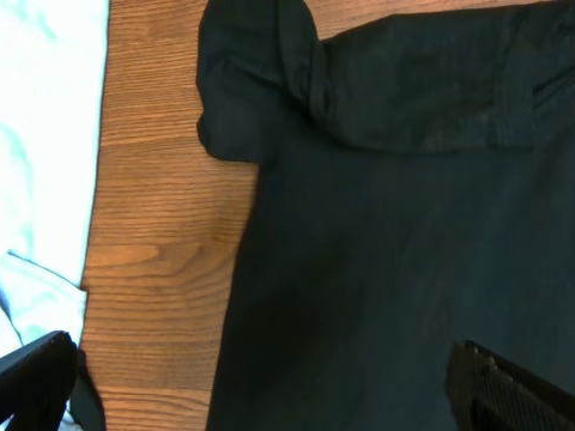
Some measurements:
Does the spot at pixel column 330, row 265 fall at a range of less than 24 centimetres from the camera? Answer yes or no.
no
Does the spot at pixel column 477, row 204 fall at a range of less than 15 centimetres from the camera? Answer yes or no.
no
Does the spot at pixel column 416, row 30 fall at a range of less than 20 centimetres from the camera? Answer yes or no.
no
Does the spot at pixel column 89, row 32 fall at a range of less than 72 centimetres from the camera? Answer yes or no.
yes
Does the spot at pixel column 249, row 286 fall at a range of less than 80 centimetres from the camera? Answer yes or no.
yes
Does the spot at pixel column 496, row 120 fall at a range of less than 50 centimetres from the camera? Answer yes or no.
yes
